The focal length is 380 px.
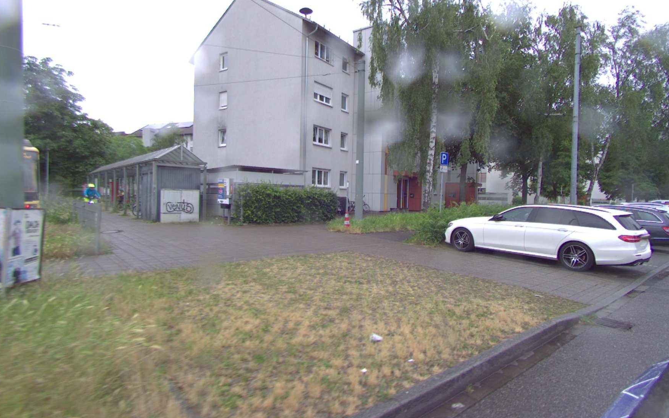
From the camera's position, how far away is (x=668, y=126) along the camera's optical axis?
33230 mm

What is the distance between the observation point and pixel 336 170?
85.2 feet

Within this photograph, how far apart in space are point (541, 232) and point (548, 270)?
90 cm

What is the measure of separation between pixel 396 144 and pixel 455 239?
24.9 ft

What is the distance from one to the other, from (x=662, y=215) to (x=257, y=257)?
13.1m

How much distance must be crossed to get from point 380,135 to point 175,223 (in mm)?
15758

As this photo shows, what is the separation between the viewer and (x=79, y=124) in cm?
3425

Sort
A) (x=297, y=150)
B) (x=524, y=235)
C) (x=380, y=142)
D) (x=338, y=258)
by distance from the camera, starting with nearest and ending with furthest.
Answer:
(x=338, y=258) < (x=524, y=235) < (x=297, y=150) < (x=380, y=142)

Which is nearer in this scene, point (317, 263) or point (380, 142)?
point (317, 263)

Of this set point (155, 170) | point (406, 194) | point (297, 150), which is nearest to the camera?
point (155, 170)

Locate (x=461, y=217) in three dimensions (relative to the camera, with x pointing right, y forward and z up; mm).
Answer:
(4164, 12480, -258)

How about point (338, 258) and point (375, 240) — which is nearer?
point (338, 258)

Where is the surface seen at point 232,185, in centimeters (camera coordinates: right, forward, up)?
(-409, 1516, 92)

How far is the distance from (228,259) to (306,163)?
51.8ft

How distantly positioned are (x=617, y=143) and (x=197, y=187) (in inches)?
1465

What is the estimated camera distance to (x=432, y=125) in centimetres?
1747

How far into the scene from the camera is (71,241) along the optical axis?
8.26 metres

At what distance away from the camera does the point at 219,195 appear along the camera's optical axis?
15771mm

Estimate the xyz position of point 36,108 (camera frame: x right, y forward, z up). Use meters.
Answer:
(-25.83, 32.40, 8.36)

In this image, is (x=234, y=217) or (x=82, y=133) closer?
(x=234, y=217)

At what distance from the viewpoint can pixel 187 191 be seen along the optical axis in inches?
640

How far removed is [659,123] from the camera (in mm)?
32601

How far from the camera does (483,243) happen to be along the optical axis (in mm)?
10601
